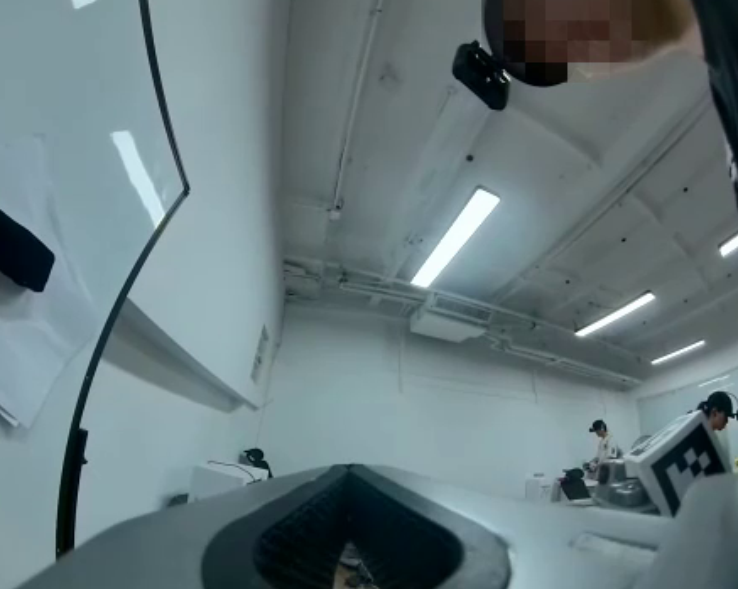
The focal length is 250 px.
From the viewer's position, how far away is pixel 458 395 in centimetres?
340.6

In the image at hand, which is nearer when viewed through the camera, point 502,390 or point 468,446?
point 468,446

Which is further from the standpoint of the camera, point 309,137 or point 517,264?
point 517,264

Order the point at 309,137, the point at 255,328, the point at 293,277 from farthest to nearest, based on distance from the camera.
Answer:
1. the point at 293,277
2. the point at 255,328
3. the point at 309,137

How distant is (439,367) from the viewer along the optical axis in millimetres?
3581

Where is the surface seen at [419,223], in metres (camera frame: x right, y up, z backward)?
(0.526, 0.748, -2.681)

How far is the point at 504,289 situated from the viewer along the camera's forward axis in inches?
139.28

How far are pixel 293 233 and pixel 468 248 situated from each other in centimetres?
201.6

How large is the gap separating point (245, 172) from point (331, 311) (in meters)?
2.48

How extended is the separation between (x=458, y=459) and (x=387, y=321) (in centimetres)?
222.6

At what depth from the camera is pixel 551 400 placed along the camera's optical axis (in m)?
3.82

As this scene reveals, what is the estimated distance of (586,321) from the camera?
156.40 inches

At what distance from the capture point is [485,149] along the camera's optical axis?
2.10 metres

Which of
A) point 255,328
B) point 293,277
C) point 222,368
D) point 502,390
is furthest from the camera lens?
point 502,390

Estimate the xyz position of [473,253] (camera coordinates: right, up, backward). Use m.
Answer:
(1.280, 0.523, -3.085)

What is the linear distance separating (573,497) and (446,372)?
2.32 meters

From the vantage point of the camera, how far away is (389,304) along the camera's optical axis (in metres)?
3.75

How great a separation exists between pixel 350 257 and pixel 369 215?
64.7 centimetres

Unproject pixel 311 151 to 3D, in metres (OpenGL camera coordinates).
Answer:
(-0.437, 1.156, -1.942)

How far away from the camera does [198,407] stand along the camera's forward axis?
1326mm

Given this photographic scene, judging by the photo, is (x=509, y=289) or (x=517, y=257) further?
(x=509, y=289)

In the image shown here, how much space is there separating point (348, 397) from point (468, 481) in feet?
6.78

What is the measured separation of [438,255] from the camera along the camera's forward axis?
2337 millimetres
